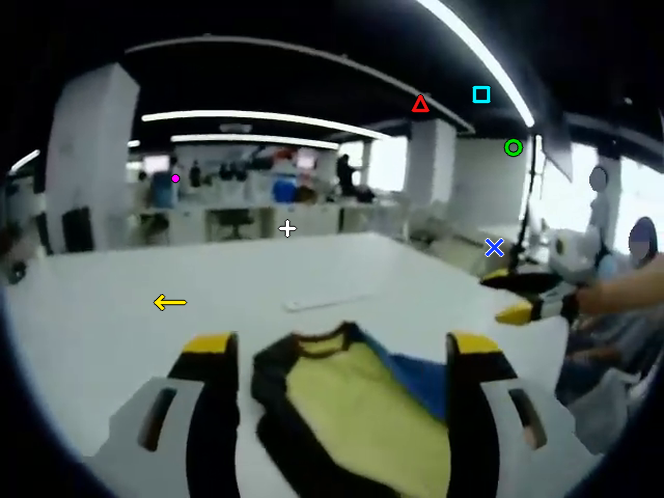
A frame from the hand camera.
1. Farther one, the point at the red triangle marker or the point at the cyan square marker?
The point at the red triangle marker.
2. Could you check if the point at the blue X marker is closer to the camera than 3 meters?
Yes.
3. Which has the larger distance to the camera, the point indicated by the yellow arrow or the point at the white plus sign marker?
The point at the white plus sign marker.
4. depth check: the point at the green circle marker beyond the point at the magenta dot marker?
Yes.
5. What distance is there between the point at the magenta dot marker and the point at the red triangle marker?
4.29 meters.
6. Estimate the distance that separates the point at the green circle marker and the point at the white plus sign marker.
4.99 meters.
